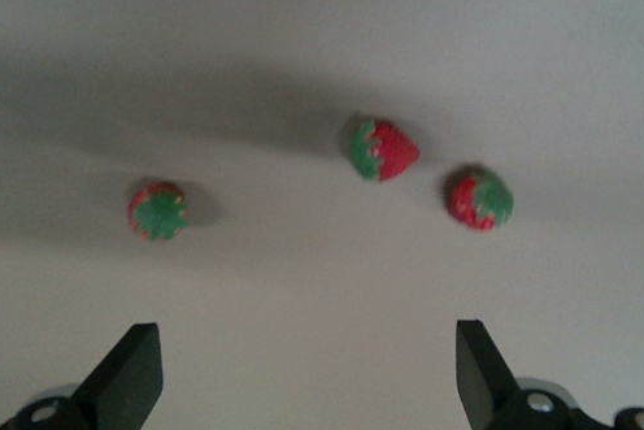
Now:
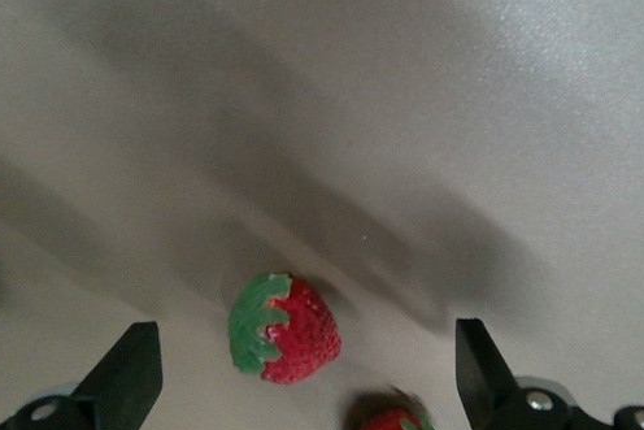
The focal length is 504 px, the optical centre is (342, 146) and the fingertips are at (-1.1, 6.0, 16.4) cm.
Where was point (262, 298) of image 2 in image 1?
[364, 139]
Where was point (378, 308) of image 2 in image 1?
[436, 123]
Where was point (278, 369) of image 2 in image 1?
[390, 173]
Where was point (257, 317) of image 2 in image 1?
[364, 146]
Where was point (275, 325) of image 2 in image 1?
[375, 147]
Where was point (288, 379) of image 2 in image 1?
[398, 177]
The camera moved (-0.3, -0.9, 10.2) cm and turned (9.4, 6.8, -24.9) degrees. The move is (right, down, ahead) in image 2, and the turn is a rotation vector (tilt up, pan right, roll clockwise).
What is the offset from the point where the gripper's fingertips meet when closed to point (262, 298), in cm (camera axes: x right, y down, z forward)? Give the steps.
Match in image 1: (364, 139)
Lens distortion: small
Without the rotation = (364, 139) rotated by (-9.4, -6.8, 24.9) degrees = (289, 217)
Parallax in y = 217 - 298 = -81 px
Pixels from centre = 217 - 146 = 71 px
Depth = (focal length · move down - pixels from centre · move ahead) / parallax = (504 · (-0.9) - 71 · 10.2) / (-81) = (-453.6 - 724.2) / (-81) = -1177.8 / (-81) = 14.5 cm
Right of the camera = (x - centre x) · depth / focal length = (262 - 342) · 14.5 / 504 = -2.3 cm
Down from the camera = (y - centre y) · depth / focal length = (298 - 146) · 14.5 / 504 = 4.4 cm
From the fingertips = (right, down, depth) - fingertips = (-2.3, 4.4, 14.5) - (-1.1, 6.0, 16.4) = (-1.2, -1.6, -1.9) cm
Is that point where the fingertips would close? maybe
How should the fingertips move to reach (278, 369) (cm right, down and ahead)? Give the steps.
Match in image 1: (390, 173)
Lens distortion: small
Without the rotation = (390, 173) rotated by (-9.4, -6.8, 24.9) degrees = (298, 260)
Parallax in y = 260 - 369 = -109 px
Pixels from centre = 260 - 146 = 114 px
Depth = (focal length · move down - pixels from centre · move ahead) / parallax = (504 · (-0.9) - 114 · 10.2) / (-109) = (-453.6 - 1162.8) / (-109) = -1616.4 / (-109) = 14.8 cm
Right of the camera = (x - centre x) · depth / focal length = (278 - 342) · 14.8 / 504 = -1.9 cm
Down from the camera = (y - centre y) · depth / focal length = (369 - 146) · 14.8 / 504 = 6.5 cm
From the fingertips = (right, down, depth) - fingertips = (-1.9, 6.5, 14.8) - (-1.1, 6.0, 16.4) = (-0.8, 0.5, -1.6) cm
Is that point where the fingertips would close? yes
